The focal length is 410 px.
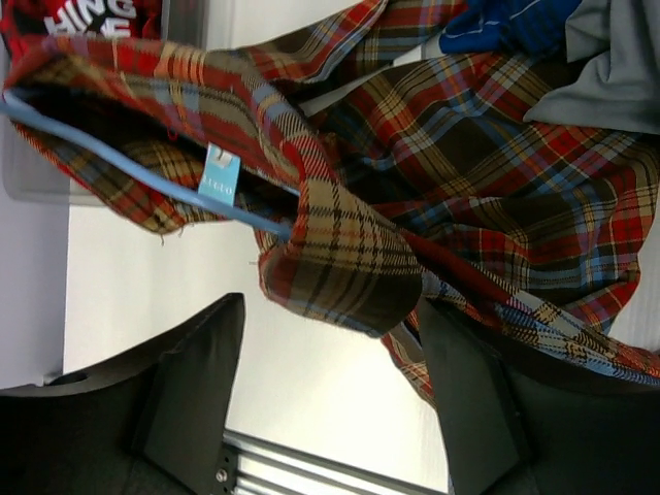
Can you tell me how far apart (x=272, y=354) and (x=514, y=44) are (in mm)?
408

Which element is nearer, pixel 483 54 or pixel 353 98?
pixel 483 54

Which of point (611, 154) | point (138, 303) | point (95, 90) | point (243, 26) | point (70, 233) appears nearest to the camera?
point (95, 90)

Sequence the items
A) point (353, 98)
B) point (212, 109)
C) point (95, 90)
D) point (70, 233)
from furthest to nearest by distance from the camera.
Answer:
1. point (70, 233)
2. point (353, 98)
3. point (95, 90)
4. point (212, 109)

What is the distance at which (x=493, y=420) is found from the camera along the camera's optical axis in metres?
0.09

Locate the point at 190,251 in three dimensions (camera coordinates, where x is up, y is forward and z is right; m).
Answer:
(0.001, 0.548, -0.196)

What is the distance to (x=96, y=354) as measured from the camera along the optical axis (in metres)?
0.63

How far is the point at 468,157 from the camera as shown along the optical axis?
37.4 cm

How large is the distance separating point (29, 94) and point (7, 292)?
59.7 cm

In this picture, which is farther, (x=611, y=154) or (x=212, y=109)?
(x=611, y=154)

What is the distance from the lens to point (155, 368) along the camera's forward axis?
0.277 ft

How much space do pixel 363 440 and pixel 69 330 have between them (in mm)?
516

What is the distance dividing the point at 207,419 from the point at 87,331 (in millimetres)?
634

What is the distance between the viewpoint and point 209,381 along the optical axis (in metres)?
0.12

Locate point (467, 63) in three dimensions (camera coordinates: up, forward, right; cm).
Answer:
(17.3, 36.7, 12.2)

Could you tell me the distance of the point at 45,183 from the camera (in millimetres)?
608

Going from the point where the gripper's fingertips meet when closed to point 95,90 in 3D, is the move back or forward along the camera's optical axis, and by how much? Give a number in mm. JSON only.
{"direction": "forward", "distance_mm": 33}

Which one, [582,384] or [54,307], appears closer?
[582,384]

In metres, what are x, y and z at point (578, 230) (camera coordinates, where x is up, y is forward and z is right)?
(0.018, 0.333, 0.203)

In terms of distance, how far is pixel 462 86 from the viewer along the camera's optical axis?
373mm

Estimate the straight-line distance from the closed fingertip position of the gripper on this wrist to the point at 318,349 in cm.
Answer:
33.3

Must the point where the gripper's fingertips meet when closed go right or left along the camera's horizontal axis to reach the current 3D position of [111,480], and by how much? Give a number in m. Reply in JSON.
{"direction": "left", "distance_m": 0.037}

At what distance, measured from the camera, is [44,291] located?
673 millimetres

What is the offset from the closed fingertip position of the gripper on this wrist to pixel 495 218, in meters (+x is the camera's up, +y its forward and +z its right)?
(0.050, 0.221, 0.150)

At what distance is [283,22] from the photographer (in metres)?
0.49

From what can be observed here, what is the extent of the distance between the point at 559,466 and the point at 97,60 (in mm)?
204

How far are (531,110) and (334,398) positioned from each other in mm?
354
